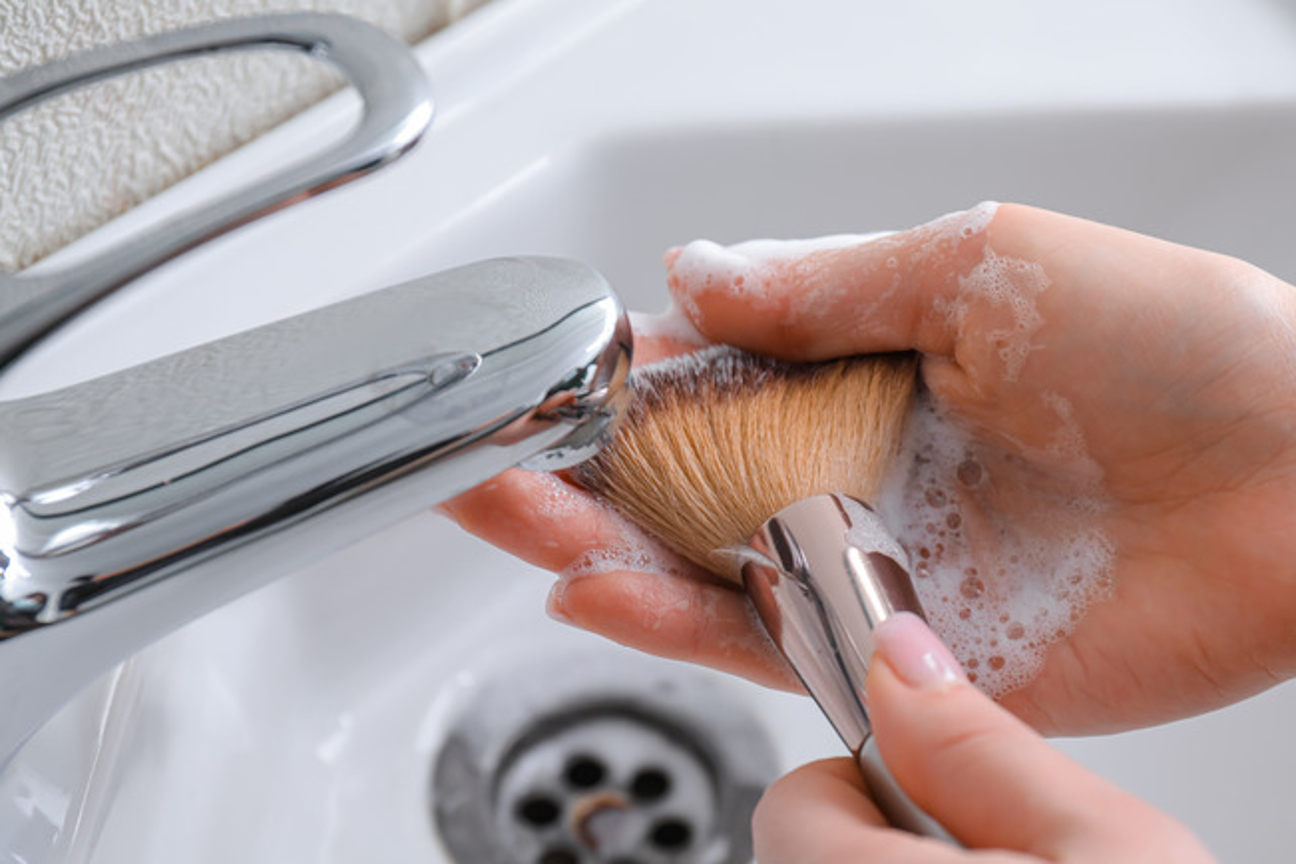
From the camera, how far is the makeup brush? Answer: 0.34m
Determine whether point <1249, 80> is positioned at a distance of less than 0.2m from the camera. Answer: no
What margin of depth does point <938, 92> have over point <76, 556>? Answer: 0.15m
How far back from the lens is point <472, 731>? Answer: 0.40m
